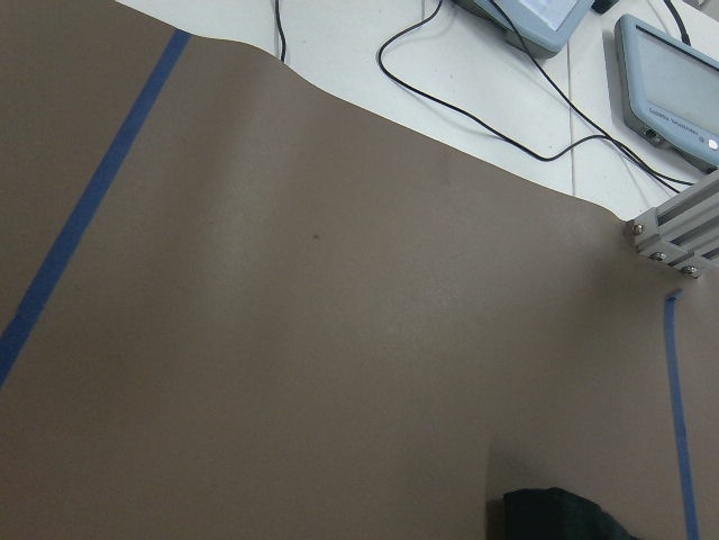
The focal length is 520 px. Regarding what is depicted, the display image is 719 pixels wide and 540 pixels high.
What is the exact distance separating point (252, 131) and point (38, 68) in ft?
0.403

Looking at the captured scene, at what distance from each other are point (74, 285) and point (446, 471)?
21.3 centimetres

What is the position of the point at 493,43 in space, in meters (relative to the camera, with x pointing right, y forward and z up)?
(0.168, 0.656, 0.288)

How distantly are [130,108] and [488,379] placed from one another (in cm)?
26.7

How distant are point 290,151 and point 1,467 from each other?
225 mm

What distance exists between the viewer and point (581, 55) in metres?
0.720

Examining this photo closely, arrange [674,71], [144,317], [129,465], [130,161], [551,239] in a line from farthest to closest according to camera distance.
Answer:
1. [674,71]
2. [551,239]
3. [130,161]
4. [144,317]
5. [129,465]

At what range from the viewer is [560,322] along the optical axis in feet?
1.174

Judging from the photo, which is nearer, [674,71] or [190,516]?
[190,516]

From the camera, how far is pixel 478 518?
0.278 metres

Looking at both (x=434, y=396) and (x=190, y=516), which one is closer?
(x=190, y=516)

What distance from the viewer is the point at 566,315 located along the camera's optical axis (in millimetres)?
363

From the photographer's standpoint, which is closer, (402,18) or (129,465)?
(129,465)

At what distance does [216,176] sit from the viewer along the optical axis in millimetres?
308

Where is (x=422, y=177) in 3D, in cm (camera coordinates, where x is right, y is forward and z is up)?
(4.4, 36.9, 6.8)

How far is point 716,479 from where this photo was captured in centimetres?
34.9

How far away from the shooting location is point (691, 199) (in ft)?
1.240

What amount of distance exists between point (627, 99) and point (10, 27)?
2.245 ft

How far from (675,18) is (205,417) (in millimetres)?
989

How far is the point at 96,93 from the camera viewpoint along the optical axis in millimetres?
302

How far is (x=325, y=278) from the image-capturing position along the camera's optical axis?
306mm

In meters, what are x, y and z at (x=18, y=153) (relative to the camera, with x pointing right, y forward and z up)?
(-0.178, 0.271, 0.062)

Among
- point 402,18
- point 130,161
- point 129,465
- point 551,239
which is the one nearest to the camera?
point 129,465
